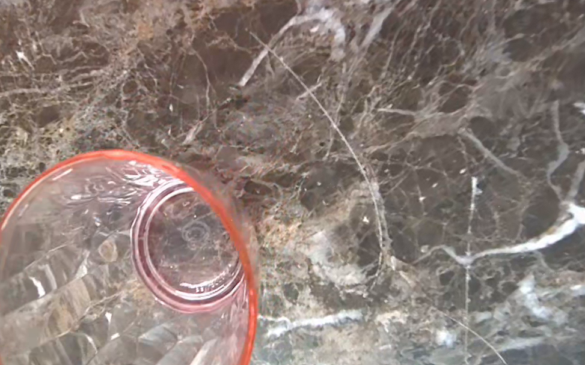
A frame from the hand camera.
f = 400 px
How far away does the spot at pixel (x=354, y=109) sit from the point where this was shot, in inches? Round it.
8 inches
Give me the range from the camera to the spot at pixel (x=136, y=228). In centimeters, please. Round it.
20 centimeters
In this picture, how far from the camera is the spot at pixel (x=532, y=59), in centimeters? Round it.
20 centimeters
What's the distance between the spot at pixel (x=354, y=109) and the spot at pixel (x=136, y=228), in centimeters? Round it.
12 centimeters
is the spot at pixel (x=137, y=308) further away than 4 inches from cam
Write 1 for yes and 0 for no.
1
